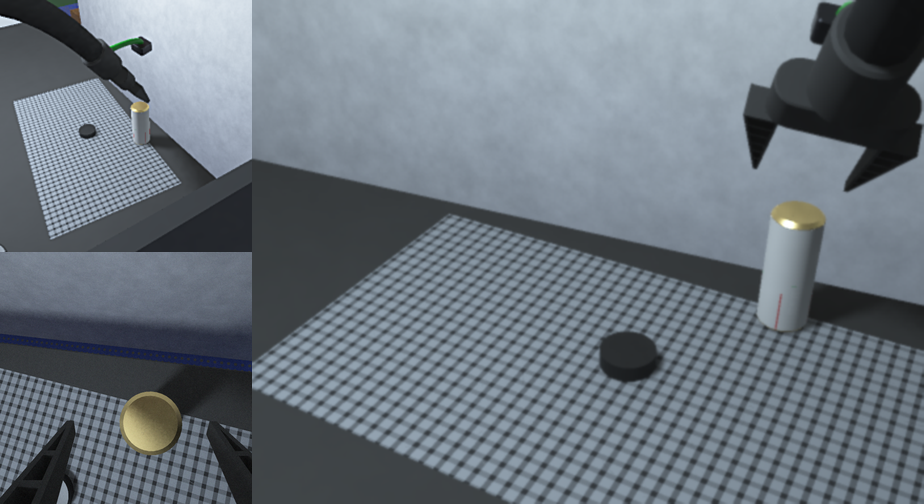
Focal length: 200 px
Q: Estimate how far the spot at (94, 397) lies from the can located at (151, 423) in the physical scene.
A: Approx. 16.6 centimetres.
Q: Estimate how far the spot at (155, 307) lies from the spot at (219, 401) in the physical scene.
A: Approx. 52.1 centimetres.
Q: Estimate how far the spot at (214, 473) lies from the spot at (102, 370) in the physical scene.
A: Approx. 22.0 centimetres.
Q: Estimate how far the spot at (218, 406) lies from the spot at (244, 388) in the physical scene.
A: Approx. 4.5 centimetres.
